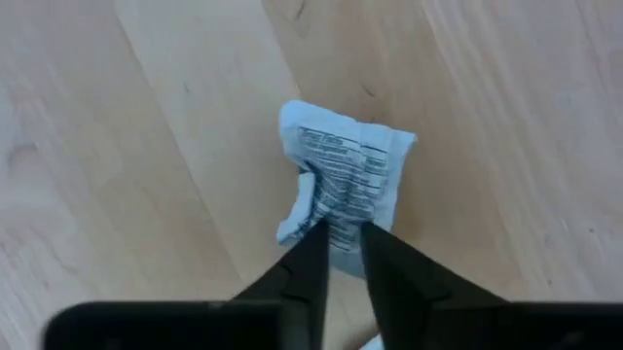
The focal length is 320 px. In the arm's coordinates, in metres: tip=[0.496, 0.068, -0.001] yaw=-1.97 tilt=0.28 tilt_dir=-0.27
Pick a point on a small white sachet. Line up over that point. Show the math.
Small white sachet: at (343, 180)
Going straight down, the gripper lands at: (343, 233)
Offset right in the image ≈ -0.001 m
Offset up in the image ≈ 0.019 m
Image right, in the arm's axes = (cos(yaw), sin(yaw)) = (cos(-1.97), sin(-1.97)) = (-0.389, -0.921)
Image up, in the arm's axes = (-sin(yaw), cos(yaw)) = (0.921, -0.389)
Move = offset right × image right + offset up × image up = -0.001 × (-0.389, -0.921) + 0.019 × (0.921, -0.389) = (0.018, -0.006) m
Goal = tip + move = (0.496, 0.068) + (0.018, -0.006) = (0.514, 0.062) m
Length of the move = √(0.018² + (-0.006)²) = 0.019 m
Already lined up (within 0.02 m)? 0.019 < 0.02, so yes
